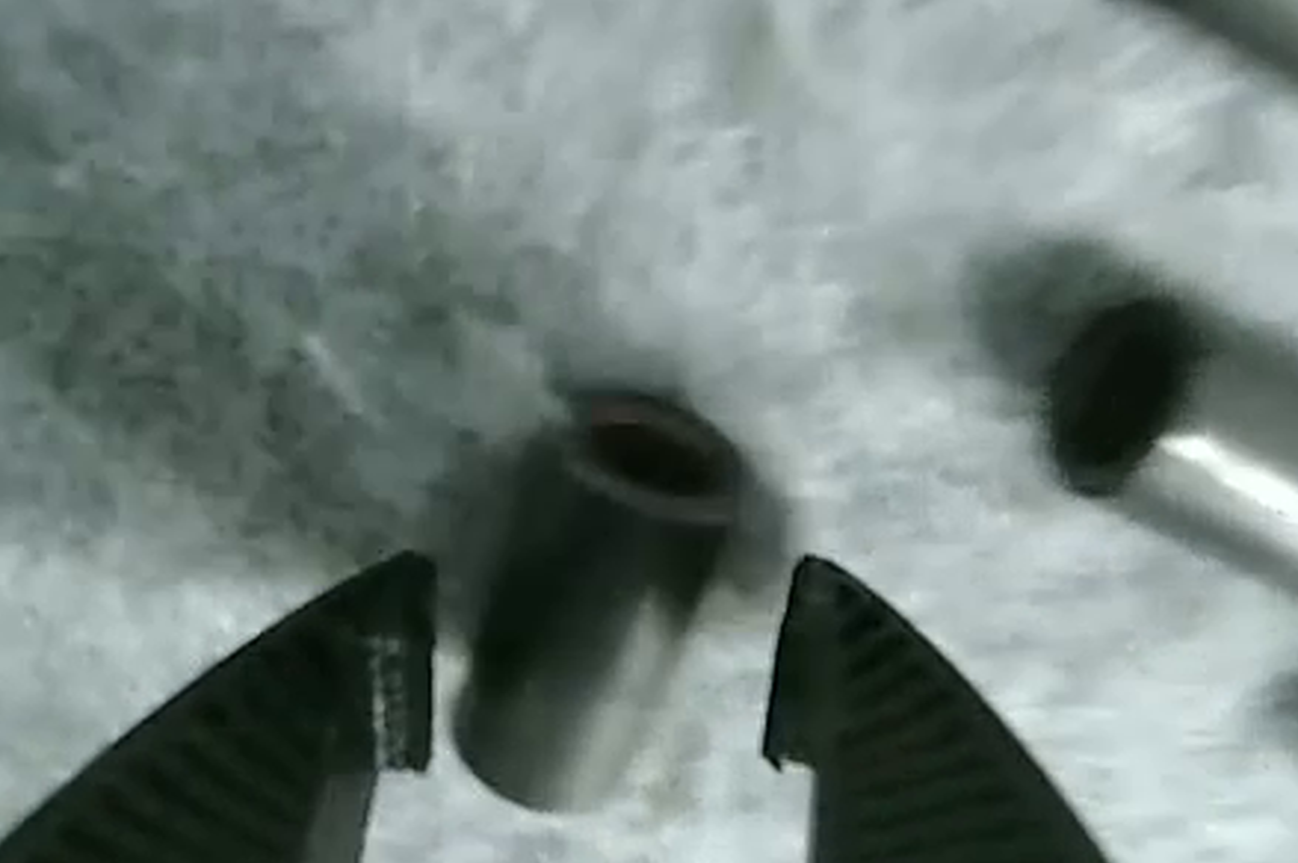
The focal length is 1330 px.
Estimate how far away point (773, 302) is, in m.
0.129
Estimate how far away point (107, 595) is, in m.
0.143
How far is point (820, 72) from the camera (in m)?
0.119
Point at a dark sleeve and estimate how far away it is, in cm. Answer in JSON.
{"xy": [586, 610], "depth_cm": 11.4}
